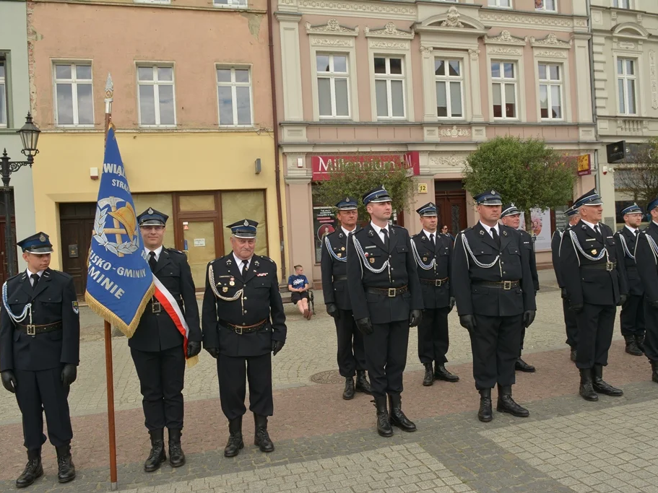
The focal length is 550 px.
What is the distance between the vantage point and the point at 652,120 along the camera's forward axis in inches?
815

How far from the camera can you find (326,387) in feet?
22.2

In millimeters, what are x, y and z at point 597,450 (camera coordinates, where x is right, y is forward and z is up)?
(2183, 4460, -1654)

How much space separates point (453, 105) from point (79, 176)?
11.9 meters

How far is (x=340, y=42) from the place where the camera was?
17371 mm

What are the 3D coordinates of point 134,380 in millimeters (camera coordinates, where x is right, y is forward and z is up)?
(-2630, 7567, -1820)

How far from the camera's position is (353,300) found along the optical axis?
5188 millimetres

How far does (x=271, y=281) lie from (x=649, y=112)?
20.9 metres

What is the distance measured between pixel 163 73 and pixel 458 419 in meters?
14.3

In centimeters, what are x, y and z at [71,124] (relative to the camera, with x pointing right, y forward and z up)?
(-727, 1583, 345)

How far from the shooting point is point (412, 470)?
14.1 ft

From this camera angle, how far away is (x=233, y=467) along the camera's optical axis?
4548 mm

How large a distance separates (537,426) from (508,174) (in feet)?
33.8

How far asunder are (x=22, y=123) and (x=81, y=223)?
3.08m

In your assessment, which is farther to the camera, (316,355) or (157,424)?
(316,355)

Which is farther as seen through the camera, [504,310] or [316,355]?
[316,355]

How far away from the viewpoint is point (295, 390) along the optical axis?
6693mm

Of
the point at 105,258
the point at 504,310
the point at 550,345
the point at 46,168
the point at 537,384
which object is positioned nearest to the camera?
the point at 105,258

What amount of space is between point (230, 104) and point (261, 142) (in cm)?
152

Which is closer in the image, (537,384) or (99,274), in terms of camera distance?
(99,274)

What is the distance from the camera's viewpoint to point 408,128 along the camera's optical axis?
17982 millimetres

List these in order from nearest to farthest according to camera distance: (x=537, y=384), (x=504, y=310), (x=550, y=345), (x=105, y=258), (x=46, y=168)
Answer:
(x=105, y=258), (x=504, y=310), (x=537, y=384), (x=550, y=345), (x=46, y=168)

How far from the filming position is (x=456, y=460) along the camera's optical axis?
175 inches
